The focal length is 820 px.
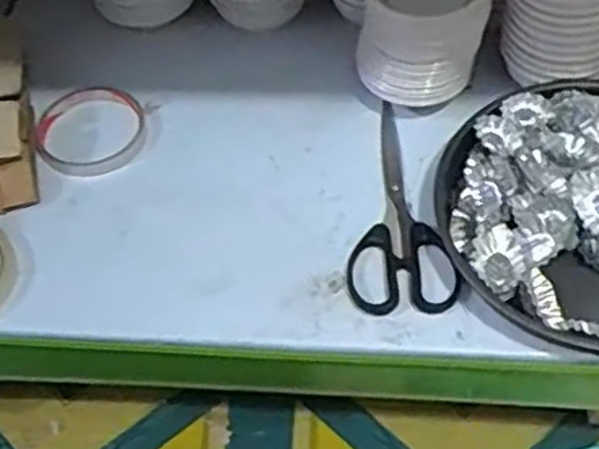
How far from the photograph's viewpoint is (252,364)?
539 millimetres

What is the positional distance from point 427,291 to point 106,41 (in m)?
0.371

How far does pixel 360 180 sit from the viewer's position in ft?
1.971

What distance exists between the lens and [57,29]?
2.445ft

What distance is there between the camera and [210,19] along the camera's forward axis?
69.0 centimetres

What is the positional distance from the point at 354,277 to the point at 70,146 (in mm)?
247

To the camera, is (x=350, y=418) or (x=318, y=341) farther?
(x=350, y=418)

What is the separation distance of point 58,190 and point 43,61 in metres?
0.161

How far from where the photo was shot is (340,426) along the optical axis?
62.8 cm

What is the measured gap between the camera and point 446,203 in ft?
1.892

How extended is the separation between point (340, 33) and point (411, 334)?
0.274m

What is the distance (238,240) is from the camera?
579 mm

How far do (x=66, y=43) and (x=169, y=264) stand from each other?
0.912 feet

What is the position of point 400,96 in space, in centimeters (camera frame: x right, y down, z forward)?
(7.7, -9.7, 62.0)

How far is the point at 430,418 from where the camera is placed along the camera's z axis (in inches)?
24.86

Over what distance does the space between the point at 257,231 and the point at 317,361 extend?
10.7 cm

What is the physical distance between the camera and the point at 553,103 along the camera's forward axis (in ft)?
1.948

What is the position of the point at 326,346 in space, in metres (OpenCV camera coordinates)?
(0.017, 0.079, 0.526)

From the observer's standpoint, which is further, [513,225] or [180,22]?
[180,22]

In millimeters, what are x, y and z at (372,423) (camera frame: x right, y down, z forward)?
(56, 153, 623)

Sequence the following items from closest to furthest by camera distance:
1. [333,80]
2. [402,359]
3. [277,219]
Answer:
1. [402,359]
2. [277,219]
3. [333,80]

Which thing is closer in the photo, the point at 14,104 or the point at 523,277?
the point at 523,277

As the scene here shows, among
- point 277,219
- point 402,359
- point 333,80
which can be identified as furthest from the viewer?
point 333,80
